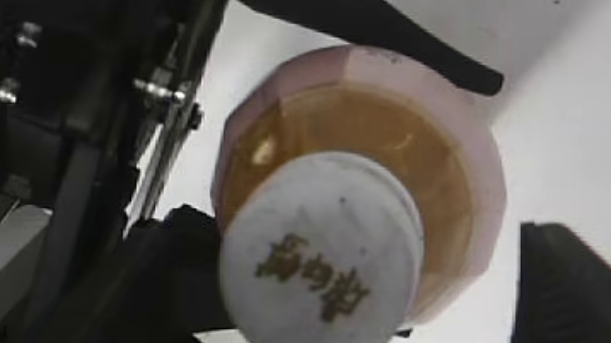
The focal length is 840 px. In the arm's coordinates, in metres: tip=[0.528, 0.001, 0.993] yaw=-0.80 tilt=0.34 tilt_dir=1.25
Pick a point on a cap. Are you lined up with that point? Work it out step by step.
Cap: pixel (318, 261)
Where the gripper would land: (346, 291)
Offset right in the picture: about -0.002 m
Offset up in the picture: about 0.006 m
Picture right, in the arm's axes = (cos(yaw), sin(yaw)) = (cos(-0.80), sin(-0.80)) = (0.697, -0.717)
Picture up, in the arm's axes = (-sin(yaw), cos(yaw)) = (0.717, 0.697)
Move = offset right * picture right + offset up * picture up = -0.002 * (0.697, -0.717) + 0.006 * (0.717, 0.697) = (0.003, 0.006) m
Goal = tip + move = (0.528, 0.001) + (0.003, 0.006) = (0.531, 0.007) m
Distance to move = sqrt(0.003^2 + 0.006^2) = 0.007 m
Lined up (within 0.02 m)? 0.007 < 0.02, so yes
